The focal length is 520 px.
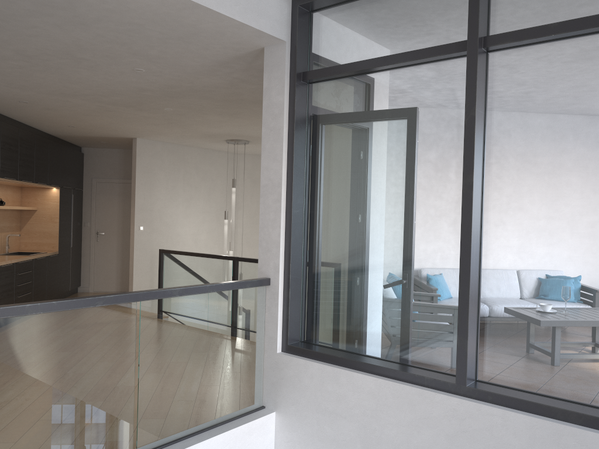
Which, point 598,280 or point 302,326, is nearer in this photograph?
point 598,280

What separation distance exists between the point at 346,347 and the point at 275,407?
66 cm

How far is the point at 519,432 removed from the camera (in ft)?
8.27

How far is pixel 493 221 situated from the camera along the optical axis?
2.77m

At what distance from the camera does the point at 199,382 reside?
123 inches

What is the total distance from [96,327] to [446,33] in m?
2.47

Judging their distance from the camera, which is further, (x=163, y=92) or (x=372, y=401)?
(x=163, y=92)

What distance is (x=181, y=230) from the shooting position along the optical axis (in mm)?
8926

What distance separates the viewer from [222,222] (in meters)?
9.67

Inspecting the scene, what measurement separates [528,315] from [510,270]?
0.24 meters

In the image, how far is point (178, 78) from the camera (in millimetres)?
4523

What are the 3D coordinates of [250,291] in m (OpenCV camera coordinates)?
(-0.33, 0.44, 3.44)

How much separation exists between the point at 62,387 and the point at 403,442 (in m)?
1.83

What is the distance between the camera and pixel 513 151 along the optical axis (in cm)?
271

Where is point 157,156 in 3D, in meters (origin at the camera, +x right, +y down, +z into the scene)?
(-2.33, -1.12, 8.51)

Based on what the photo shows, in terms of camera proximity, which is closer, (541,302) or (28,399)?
(28,399)

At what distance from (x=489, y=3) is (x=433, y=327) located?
181 centimetres

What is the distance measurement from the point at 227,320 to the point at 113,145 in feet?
22.5

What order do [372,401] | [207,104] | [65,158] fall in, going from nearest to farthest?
[372,401] → [207,104] → [65,158]

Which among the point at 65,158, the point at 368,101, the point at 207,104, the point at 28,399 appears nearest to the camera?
the point at 28,399

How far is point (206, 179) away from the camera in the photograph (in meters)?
9.32

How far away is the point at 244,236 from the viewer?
9.99m

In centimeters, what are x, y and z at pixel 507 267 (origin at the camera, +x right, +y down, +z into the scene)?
(109, 23, 273)
